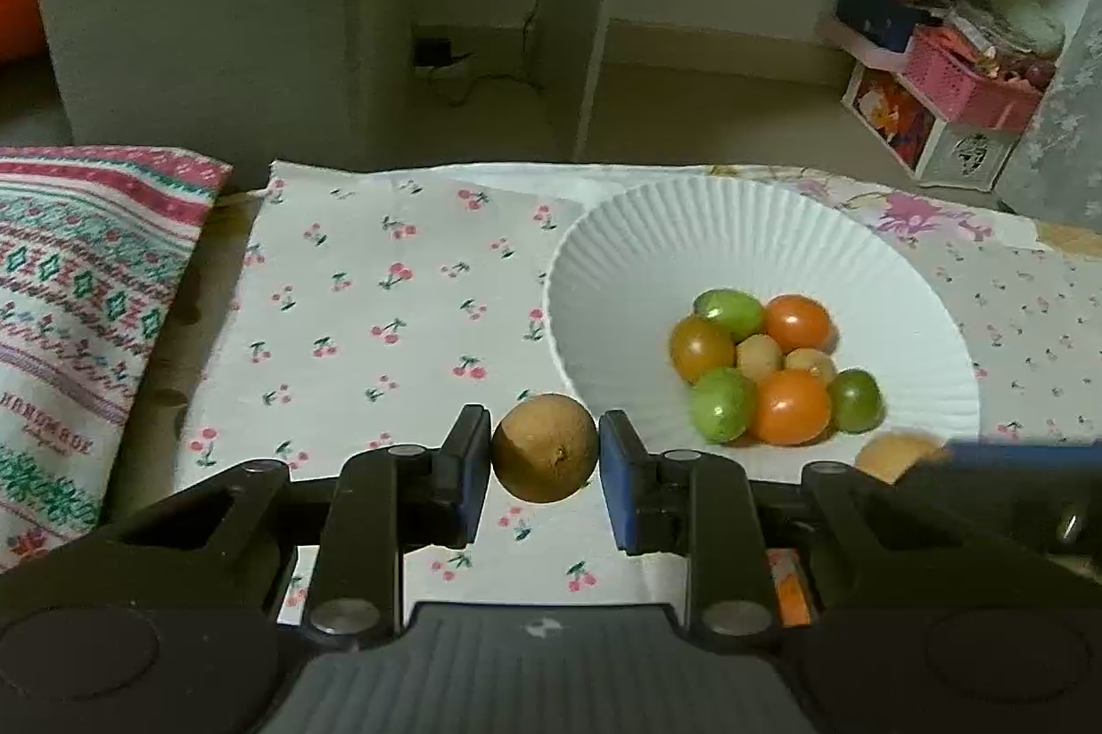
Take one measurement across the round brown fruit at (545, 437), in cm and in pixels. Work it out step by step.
Real span ~ 2.5 cm
Opposite edges: (545, 394), (545, 503)
Span in pixels = 503 - 394 = 109 px
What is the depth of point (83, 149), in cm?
29.8
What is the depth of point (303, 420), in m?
0.267
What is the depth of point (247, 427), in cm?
25.8
